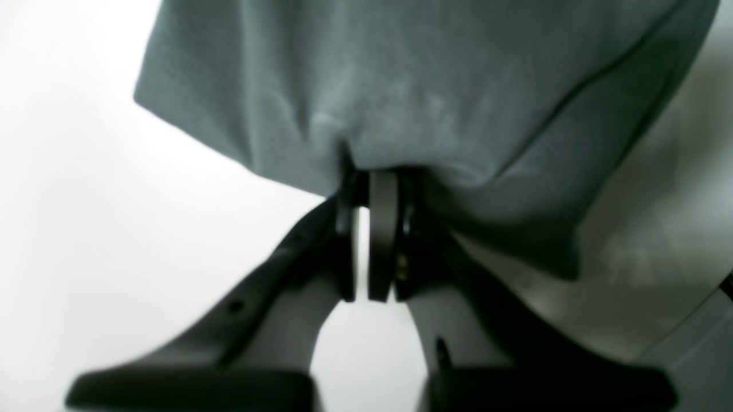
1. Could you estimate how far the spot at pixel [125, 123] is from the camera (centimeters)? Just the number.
11
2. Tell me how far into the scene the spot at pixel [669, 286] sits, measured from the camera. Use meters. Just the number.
0.14
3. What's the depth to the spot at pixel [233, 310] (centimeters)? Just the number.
6
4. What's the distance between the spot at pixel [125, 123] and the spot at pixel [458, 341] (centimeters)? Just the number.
13
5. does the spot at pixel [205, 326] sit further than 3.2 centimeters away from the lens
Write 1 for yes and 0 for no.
1
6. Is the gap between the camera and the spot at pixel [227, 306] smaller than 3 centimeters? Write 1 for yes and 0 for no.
0
